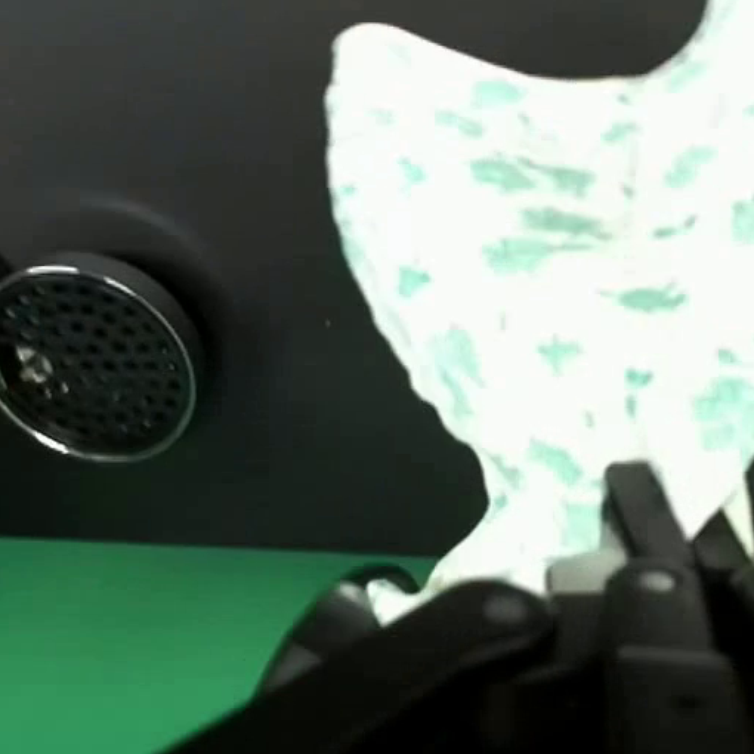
the round metal strainer width across:
8.9 cm.
the round metal strainer range from camera:
43.1 cm.
